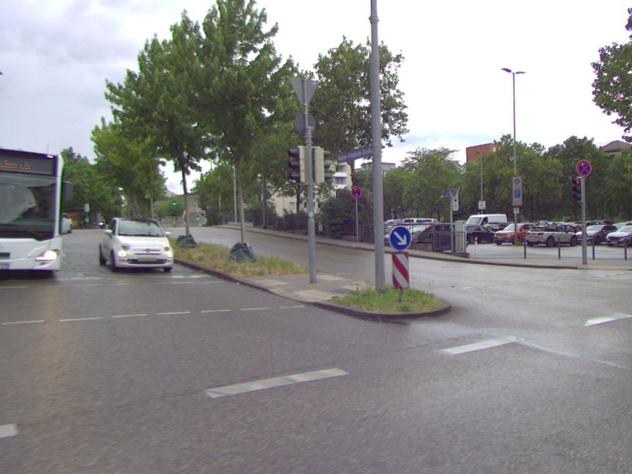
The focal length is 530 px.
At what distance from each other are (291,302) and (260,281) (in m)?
2.72

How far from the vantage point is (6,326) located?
24.5ft

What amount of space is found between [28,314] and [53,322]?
82 cm

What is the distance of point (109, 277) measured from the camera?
1340 cm

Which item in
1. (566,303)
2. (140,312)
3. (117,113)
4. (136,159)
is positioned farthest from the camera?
(136,159)

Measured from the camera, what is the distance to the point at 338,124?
91.6ft

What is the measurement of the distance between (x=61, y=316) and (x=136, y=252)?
6501mm

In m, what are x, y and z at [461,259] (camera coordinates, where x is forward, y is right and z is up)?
(20.01, 5.61, -0.82)

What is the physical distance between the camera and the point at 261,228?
135 ft

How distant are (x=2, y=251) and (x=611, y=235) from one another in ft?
118

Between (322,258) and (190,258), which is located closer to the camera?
(190,258)

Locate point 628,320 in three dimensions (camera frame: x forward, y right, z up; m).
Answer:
(8.04, 4.94, -1.27)

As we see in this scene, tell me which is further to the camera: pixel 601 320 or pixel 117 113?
pixel 117 113

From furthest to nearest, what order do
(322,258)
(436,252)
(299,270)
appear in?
(436,252) > (322,258) > (299,270)

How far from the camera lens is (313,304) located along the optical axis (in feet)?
32.6

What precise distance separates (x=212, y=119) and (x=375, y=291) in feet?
30.0

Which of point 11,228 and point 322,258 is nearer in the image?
point 11,228

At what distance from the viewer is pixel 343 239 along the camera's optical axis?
2942 cm

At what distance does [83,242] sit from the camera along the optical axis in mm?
27904

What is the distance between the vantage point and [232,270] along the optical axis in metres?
14.5

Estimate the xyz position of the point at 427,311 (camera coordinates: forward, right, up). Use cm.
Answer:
(852, 182, -117)

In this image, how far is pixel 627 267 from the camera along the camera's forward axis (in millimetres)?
17447

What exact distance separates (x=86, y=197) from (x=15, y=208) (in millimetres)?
61668
